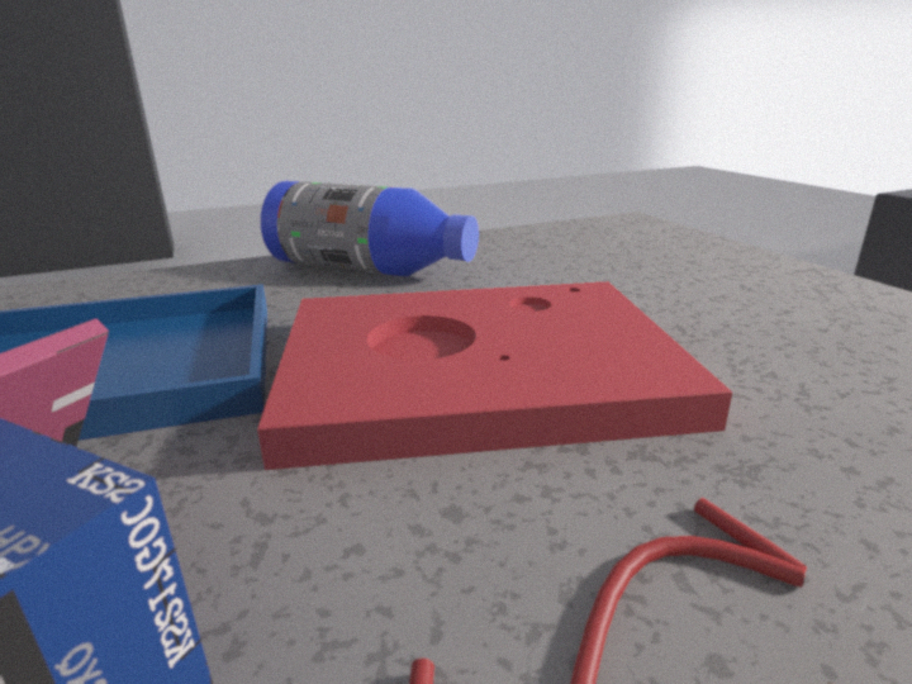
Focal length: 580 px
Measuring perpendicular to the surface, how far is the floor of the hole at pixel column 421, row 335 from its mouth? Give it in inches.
0.3

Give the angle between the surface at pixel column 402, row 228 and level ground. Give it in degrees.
72

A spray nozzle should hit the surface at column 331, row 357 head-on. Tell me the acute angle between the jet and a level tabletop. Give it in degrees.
90

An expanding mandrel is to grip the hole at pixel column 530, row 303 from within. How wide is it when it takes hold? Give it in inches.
0.9

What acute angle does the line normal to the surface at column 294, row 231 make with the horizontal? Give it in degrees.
4

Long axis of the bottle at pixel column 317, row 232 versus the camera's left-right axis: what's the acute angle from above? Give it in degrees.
23

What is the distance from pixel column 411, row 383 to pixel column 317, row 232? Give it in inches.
8.1

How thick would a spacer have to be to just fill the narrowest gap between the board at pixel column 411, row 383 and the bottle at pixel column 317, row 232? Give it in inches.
2.1

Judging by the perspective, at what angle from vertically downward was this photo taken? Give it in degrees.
65

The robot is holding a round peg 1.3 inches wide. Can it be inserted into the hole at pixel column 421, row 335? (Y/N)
Y.

